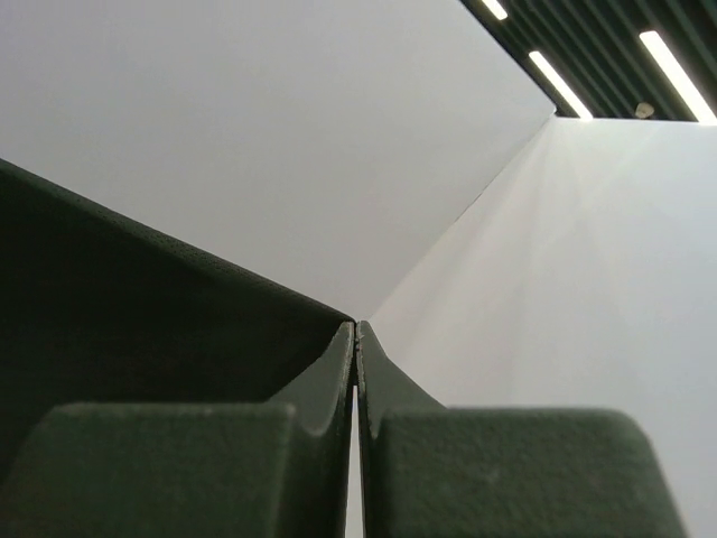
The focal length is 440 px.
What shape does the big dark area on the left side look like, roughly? Roughly a triangle
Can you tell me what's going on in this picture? Two dark gripper fingers meet near the middle of the view, with a large dark sheet-like thing on the left, pale walls behind, and a dark slatted ceiling with lights at the top right.
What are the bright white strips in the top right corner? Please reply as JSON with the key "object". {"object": "ceiling lights"}
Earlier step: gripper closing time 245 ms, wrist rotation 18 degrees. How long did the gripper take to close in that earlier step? 245 ms
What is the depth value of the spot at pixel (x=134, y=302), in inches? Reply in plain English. Approximately 5.8 inches.
